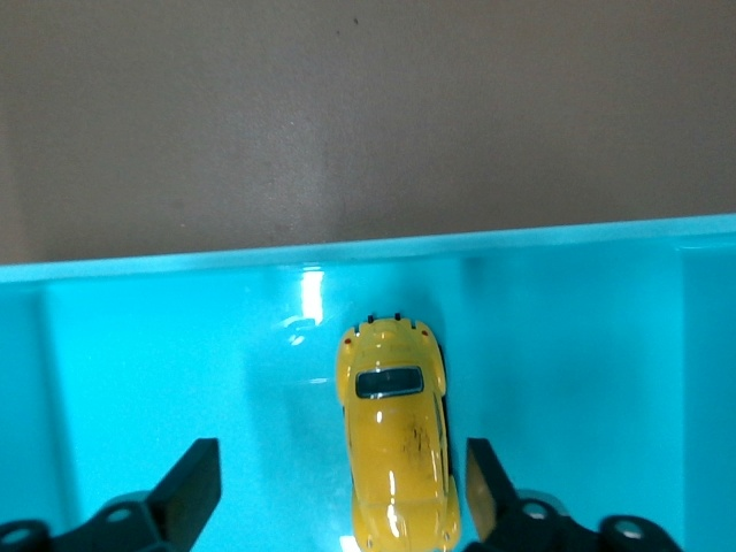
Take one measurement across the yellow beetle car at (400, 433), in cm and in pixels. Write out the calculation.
Physical span ≈ 3.7 cm
Edges: (347, 440), (445, 429)
Span in the image = √((445 − 347)² + (440 − 429)²) = 99 px
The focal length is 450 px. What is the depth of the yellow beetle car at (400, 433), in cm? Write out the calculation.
Distance from the camera = focal length × physical span / span in the image = 450 × 3.7 / 99 = 16.8 cm
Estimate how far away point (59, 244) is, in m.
0.20
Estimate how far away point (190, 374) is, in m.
0.20
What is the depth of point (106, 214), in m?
0.20
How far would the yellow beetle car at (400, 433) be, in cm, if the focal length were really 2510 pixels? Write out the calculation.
Distance from the camera = focal length × physical span / span in the image = 2510 × 3.7 / 99 = 93.8 cm
